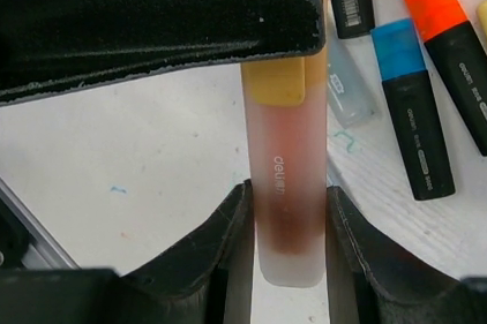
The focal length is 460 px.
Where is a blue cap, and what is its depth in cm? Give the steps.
Pixel: (396, 43)
Edges: (391, 23), (403, 74)
Size in pixels = sqrt((403 - 391)^2 + (74 - 23)^2) = 52 px
Physical size ≈ 3.0 cm
Distance from the camera = focal length * physical size / size in pixels = 460 * 3.0 / 52 = 26.5 cm
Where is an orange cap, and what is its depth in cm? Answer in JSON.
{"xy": [432, 2], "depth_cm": 25.4}
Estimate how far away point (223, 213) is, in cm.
11.2
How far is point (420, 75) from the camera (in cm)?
25.9
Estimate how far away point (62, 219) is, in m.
0.392
